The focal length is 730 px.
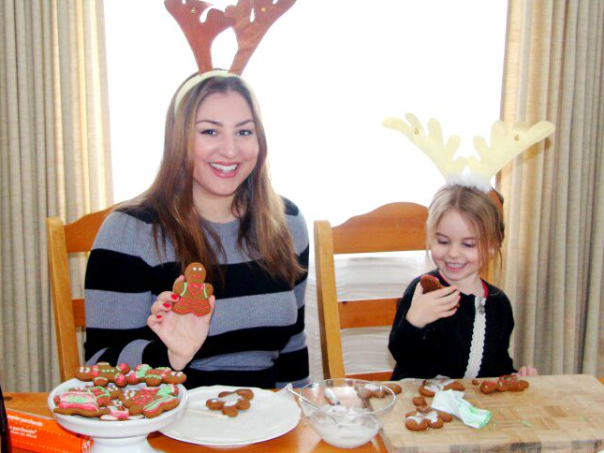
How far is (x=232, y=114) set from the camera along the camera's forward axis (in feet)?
5.15

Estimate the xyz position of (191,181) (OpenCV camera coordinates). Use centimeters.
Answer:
(-24, -10, 160)

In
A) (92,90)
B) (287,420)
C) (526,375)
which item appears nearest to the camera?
(287,420)

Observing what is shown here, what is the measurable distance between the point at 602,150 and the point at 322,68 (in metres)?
1.06

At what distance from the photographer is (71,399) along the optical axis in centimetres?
95

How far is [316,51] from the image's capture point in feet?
8.65

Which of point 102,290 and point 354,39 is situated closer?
point 102,290

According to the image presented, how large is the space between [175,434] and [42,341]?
1589mm

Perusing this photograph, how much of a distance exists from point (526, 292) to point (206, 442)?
192cm

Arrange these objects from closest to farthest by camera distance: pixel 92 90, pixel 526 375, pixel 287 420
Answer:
pixel 287 420 < pixel 526 375 < pixel 92 90

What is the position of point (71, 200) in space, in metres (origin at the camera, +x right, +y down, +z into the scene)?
(-0.79, -0.09, 2.48)

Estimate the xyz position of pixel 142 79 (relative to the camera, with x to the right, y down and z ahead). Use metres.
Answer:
(-0.56, -0.52, 2.56)

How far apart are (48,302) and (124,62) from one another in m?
0.88

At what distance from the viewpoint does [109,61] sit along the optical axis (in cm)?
254

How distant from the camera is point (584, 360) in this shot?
9.27 feet

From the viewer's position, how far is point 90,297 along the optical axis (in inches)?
59.4

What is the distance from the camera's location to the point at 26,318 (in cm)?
248

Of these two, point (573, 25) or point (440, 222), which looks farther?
point (573, 25)

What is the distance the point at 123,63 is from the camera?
8.36ft

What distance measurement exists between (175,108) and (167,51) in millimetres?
1052

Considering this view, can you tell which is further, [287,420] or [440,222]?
[440,222]

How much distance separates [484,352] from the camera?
1655 millimetres

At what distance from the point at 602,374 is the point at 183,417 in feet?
7.26
